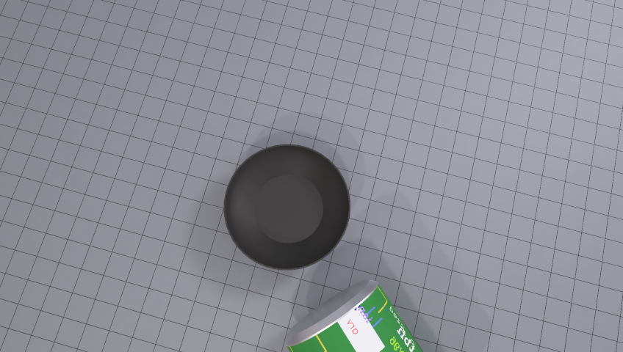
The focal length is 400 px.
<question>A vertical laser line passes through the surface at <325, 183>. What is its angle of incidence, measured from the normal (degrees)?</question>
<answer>around 44 degrees</answer>
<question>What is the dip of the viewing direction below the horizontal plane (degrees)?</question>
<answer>around 79 degrees</answer>
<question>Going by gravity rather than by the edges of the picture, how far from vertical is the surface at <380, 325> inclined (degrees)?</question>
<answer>around 54 degrees</answer>
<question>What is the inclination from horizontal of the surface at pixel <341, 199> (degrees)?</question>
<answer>around 51 degrees</answer>
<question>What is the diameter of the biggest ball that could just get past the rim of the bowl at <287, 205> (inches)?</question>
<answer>around 4 in</answer>
